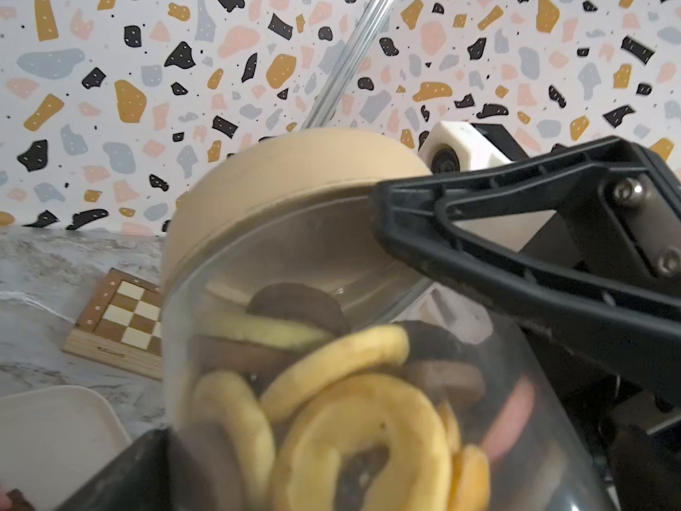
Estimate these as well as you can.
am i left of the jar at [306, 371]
No.

